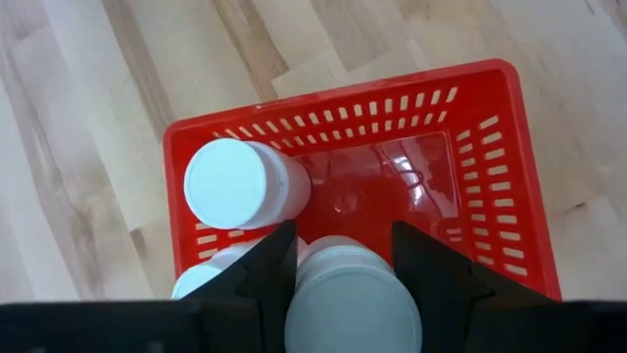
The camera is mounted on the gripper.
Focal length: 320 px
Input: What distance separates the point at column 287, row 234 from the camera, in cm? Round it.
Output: 9
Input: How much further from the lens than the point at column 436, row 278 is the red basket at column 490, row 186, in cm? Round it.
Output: 7
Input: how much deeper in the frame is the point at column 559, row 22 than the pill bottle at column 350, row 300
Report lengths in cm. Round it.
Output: 10
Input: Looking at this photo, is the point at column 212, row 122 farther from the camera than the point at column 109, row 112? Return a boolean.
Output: false
